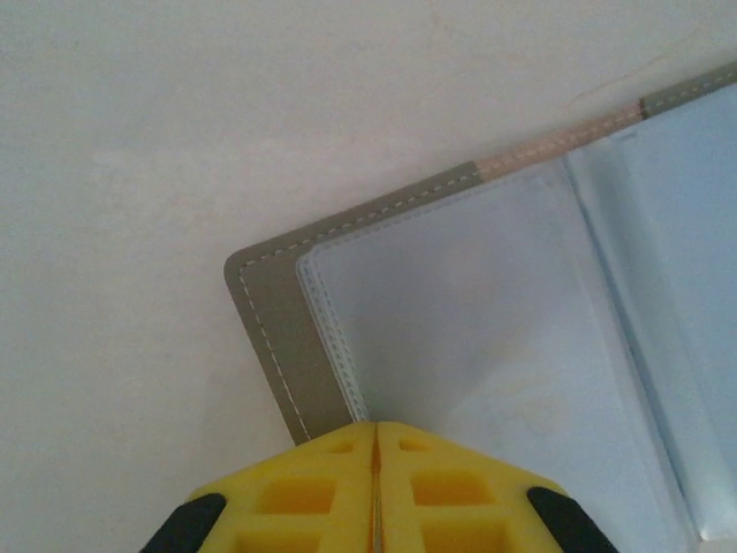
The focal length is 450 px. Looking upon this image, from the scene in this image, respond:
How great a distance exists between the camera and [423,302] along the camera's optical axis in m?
0.10

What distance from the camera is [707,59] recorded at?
10.9 centimetres

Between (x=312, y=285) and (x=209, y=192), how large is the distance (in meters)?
0.03

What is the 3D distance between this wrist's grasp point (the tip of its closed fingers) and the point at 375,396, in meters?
0.01

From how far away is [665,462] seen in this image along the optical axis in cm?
10.3

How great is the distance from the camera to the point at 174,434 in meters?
0.10

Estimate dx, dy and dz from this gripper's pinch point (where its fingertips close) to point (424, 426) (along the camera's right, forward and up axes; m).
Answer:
(0.010, 0.004, 0.002)

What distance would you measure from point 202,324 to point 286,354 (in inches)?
0.77

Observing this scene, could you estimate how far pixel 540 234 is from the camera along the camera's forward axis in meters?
0.10

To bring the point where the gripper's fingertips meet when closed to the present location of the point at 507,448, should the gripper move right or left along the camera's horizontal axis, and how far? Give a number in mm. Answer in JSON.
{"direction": "right", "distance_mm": 29}

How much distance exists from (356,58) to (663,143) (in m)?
0.07

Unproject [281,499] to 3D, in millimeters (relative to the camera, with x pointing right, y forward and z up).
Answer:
(-14, 70, -35)

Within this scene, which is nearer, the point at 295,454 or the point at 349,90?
the point at 295,454

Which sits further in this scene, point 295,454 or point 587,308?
point 587,308

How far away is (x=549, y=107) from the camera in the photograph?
0.346 ft

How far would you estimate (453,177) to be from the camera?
0.10 meters

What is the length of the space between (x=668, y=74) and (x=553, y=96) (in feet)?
0.10

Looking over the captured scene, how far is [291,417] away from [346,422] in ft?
0.04

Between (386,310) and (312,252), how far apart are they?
0.02 m

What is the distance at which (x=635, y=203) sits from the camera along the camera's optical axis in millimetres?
100

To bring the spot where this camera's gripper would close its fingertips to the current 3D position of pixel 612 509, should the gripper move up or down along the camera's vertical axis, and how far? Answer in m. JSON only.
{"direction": "down", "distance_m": 0.018}

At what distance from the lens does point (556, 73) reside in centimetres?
10.6

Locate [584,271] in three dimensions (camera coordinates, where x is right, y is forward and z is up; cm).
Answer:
(4.8, 10.0, 0.1)

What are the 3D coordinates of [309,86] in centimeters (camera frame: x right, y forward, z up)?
(-1.3, 10.0, 4.2)
